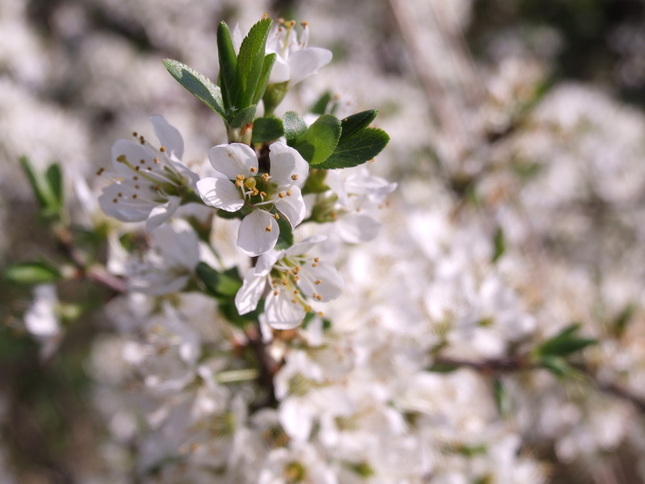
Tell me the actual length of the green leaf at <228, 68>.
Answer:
1.4 cm
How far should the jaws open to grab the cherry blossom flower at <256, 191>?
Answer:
1.6 cm
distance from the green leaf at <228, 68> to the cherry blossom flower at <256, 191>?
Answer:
1.8 cm
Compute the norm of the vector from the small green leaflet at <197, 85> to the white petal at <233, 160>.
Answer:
1.2 cm
